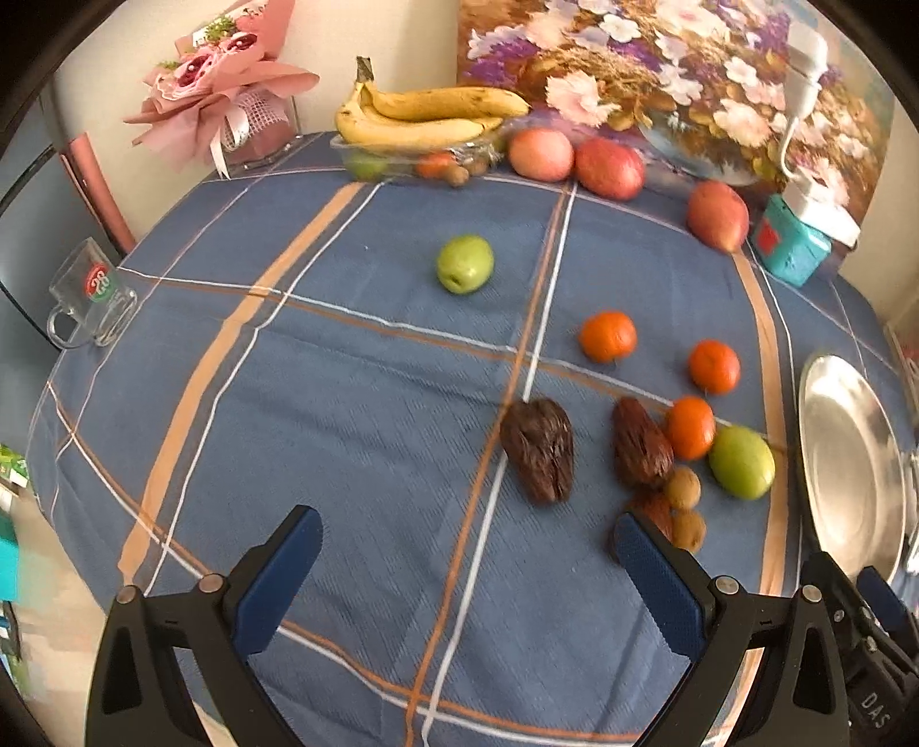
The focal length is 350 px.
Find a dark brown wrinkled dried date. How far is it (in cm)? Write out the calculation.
Pixel: (537, 436)
Endpoints: (532, 402), (544, 503)
Size in the image = sqrt((544 - 532)^2 + (503 - 402)^2) = 102 px
Physical size: about 5.2 cm
Depth = focal length * physical size / size in the image = 350 * 5.2 / 102 = 17.8 cm
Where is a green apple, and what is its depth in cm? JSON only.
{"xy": [467, 260], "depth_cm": 22.7}
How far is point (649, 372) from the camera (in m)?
0.217
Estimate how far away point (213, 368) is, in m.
0.223
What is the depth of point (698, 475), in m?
0.183
